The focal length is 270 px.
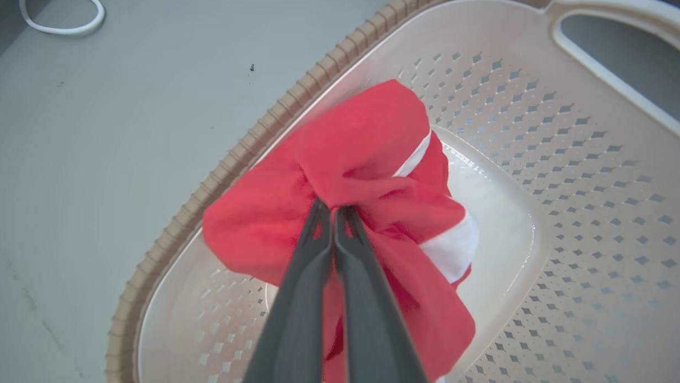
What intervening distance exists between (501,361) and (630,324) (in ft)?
0.279

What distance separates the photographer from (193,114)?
29.9 centimetres

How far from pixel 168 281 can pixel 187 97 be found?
23.4 cm

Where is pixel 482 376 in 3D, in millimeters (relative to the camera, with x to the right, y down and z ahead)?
(104, 135, 196)

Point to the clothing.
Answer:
(368,142)

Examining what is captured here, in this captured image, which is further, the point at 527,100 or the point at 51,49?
the point at 51,49

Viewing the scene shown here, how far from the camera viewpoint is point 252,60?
0.302 metres

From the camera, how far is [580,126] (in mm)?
162

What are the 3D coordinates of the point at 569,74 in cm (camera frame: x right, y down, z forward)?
(12.9, -6.6, 14.5)

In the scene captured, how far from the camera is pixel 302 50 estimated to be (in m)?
0.299

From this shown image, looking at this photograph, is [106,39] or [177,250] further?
[106,39]

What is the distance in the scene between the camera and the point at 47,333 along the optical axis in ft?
0.924

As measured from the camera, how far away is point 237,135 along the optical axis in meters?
0.292

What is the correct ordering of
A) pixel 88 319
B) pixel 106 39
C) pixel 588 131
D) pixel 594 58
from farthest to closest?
pixel 106 39 > pixel 88 319 > pixel 588 131 > pixel 594 58

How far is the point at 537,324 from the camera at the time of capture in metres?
0.189

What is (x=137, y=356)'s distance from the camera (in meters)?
0.129

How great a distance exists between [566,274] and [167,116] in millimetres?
402

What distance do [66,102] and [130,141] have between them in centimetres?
10.9
